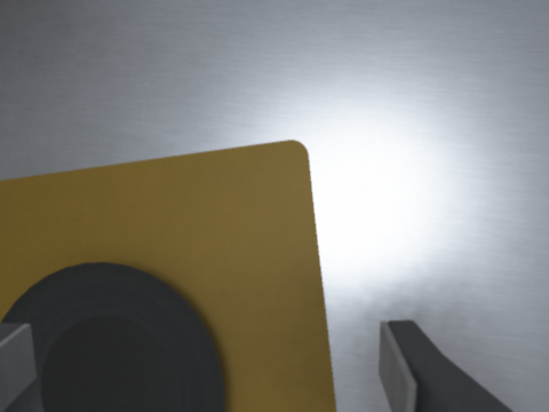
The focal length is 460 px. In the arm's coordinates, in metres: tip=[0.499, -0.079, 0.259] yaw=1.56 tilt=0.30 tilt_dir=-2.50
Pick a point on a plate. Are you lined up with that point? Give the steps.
Plate: pixel (116, 345)
Going straight down, the gripper lands at: (328, 265)
Offset right in the image ≈ -0.187 m
Offset up in the image ≈ -0.071 m
Image right, in the arm's axes = (cos(yaw), sin(yaw)) = (cos(1.56), sin(1.56)) = (0.011, 1.000)
Image up, in the arm's axes = (-sin(yaw), cos(yaw)) = (-1.000, 0.011)
Move = offset right × image right + offset up × image up = -0.187 × (0.011, 1.000) + (-0.071) × (-1.000, 0.011) = (0.069, -0.188) m
Goal = tip + move = (0.499, -0.079) + (0.069, -0.188) = (0.568, -0.267) m
Distance to move = √(0.069² + (-0.188)²) = 0.200 m
Lined up (within 0.02 m)? 0.200 ≥ 0.02, so no
